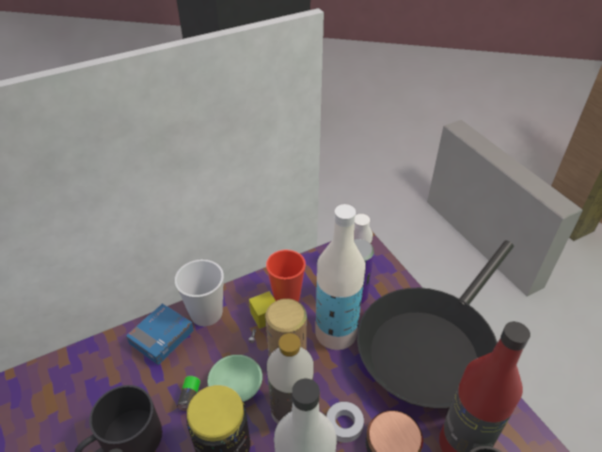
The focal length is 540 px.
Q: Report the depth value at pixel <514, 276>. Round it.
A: 2.2 meters.
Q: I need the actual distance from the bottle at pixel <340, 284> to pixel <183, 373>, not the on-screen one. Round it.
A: 0.3 meters.
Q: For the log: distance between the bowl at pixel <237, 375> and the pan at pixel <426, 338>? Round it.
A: 0.3 meters.
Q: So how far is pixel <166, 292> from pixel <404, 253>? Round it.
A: 1.3 meters.
